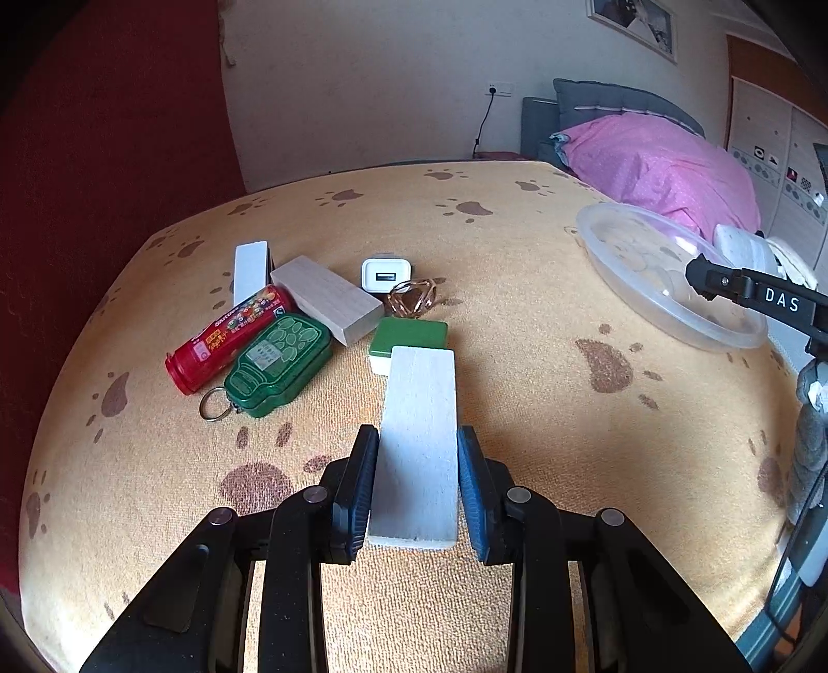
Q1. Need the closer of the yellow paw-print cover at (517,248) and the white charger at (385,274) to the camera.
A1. The white charger

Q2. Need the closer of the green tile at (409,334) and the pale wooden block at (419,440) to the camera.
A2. The pale wooden block

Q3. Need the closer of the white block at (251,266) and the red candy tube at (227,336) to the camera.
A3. The red candy tube

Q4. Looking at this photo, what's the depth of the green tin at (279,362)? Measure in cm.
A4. 16.0 cm

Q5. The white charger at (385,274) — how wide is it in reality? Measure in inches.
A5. 1.2 in

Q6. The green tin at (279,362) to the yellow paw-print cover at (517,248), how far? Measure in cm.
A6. 21.9 cm

